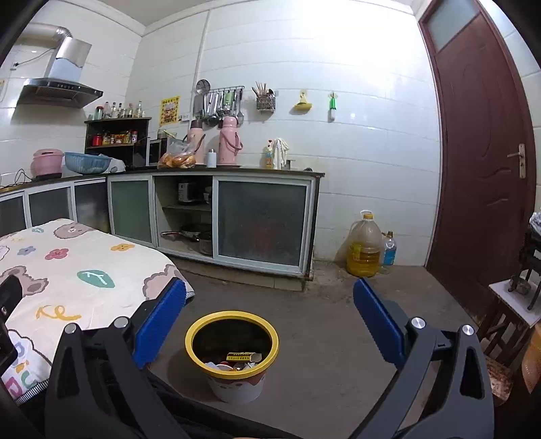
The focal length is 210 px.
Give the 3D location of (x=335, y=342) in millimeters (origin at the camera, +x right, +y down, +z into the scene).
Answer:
(310, 584, 828)

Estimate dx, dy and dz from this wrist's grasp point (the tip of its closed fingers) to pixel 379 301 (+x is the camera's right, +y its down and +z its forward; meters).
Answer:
(0.053, 0.004, -0.042)

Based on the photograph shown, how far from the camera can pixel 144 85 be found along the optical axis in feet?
5.87

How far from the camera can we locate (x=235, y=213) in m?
1.28

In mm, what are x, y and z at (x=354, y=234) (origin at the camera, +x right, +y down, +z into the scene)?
(667, 122, 1562)

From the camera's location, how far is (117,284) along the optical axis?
0.29 m

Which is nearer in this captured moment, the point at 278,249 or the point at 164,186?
the point at 278,249

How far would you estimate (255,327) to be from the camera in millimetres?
617

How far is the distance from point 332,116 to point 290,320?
1.55 meters

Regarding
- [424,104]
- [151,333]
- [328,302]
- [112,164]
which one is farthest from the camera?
[112,164]

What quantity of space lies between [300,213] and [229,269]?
0.61 m

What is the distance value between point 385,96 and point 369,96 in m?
0.16

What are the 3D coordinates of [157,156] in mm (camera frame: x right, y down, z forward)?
(-968, -544, 1534)

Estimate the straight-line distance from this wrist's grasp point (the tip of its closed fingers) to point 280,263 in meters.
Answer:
1.19

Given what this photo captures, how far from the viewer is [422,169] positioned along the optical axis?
1.45 metres

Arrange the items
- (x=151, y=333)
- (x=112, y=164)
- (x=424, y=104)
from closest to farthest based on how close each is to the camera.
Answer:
(x=151, y=333) < (x=424, y=104) < (x=112, y=164)

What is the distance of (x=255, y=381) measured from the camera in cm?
47.3

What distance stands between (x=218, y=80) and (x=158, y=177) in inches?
43.79

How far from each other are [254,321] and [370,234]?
1.18 m

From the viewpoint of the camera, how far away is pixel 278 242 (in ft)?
4.14

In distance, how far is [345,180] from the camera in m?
1.62

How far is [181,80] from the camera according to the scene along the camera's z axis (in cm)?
170.3

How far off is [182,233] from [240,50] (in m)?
1.85

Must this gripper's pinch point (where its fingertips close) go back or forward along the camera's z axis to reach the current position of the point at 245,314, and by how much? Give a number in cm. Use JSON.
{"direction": "forward", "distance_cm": 51.2}

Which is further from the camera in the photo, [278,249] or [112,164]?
[112,164]

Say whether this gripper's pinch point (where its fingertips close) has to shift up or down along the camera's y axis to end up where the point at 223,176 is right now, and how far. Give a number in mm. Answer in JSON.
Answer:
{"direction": "up", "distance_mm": 298}
